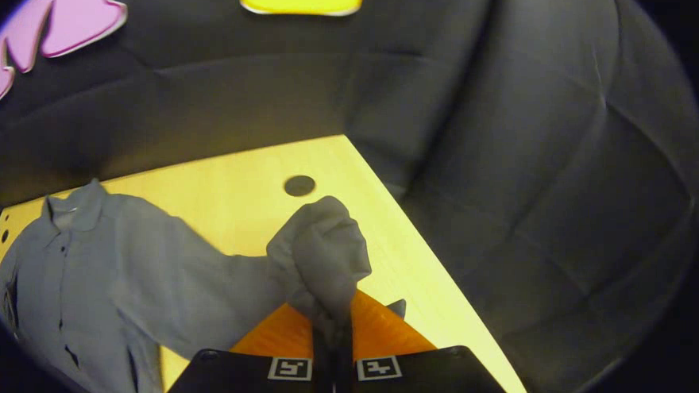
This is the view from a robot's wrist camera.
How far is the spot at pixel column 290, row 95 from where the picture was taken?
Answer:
38 cm
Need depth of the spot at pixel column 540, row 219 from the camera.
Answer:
42 cm
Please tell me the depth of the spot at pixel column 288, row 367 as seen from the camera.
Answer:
6 cm
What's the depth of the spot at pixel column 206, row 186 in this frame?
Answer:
36 cm
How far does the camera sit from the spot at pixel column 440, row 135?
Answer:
55 cm
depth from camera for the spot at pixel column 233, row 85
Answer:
31 cm
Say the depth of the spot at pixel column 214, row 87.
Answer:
30 cm
